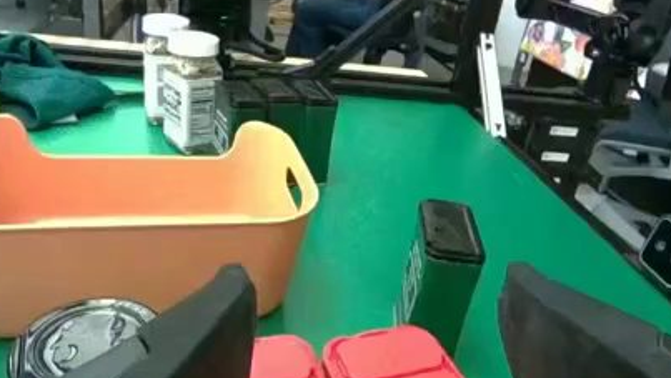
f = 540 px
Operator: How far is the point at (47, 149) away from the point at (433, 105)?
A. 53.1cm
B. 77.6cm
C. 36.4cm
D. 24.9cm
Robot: A.
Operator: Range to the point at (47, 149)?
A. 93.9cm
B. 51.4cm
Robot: B.
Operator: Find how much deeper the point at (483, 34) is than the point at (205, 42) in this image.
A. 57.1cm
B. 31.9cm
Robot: B.
